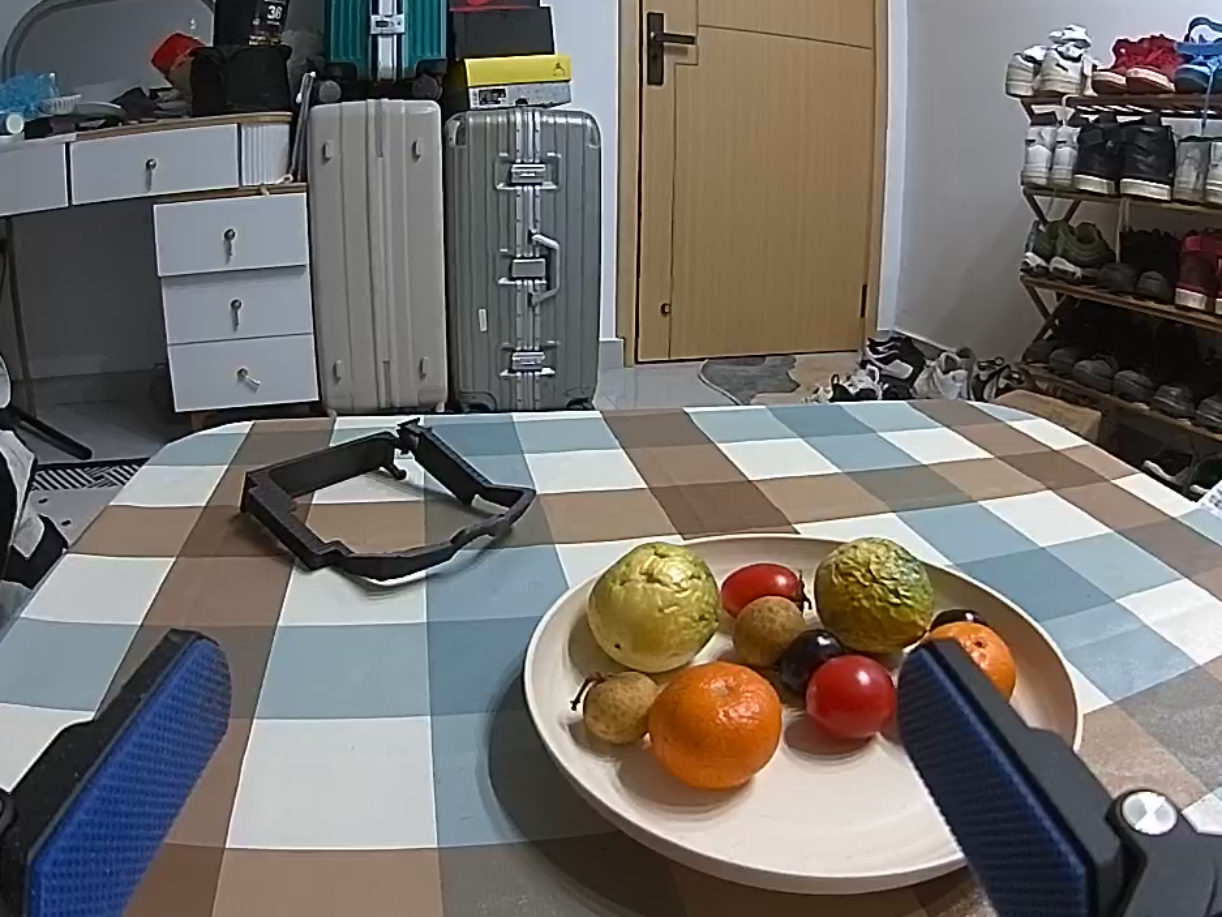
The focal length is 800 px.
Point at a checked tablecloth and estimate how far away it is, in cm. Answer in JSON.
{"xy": [350, 905], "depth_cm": 20.9}
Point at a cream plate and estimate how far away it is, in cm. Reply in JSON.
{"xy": [845, 840], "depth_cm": 23.1}
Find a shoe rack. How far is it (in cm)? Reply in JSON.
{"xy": [1158, 240], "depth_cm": 161.4}
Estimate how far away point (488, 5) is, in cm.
203.2
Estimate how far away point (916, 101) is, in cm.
280.3
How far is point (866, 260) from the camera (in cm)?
304.5
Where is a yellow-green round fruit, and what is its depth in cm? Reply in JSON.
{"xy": [652, 605], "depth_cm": 30.9}
